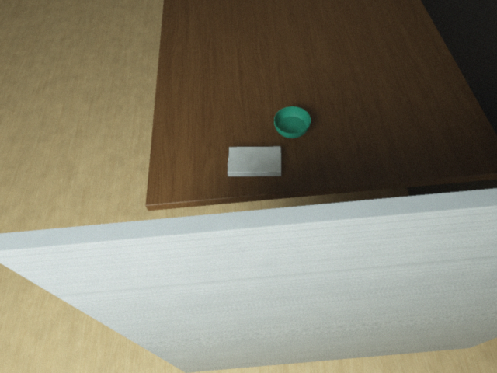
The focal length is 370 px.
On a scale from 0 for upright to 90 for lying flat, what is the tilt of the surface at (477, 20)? 0 degrees
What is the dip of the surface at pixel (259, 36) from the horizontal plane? 0 degrees
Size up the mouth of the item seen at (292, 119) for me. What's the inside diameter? 0.098m
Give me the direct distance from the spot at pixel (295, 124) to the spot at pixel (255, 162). 0.178m
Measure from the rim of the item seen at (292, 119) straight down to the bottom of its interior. 0.029m
